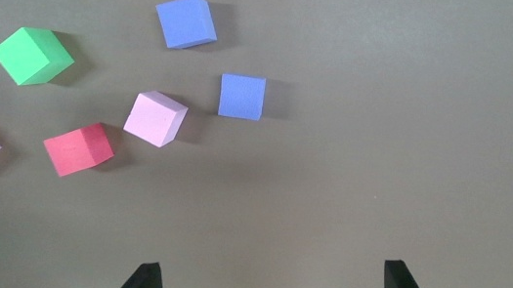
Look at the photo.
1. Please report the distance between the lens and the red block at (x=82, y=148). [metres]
0.563 metres.
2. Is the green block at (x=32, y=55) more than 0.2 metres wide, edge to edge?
No.
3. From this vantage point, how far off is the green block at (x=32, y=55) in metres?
0.536 metres.
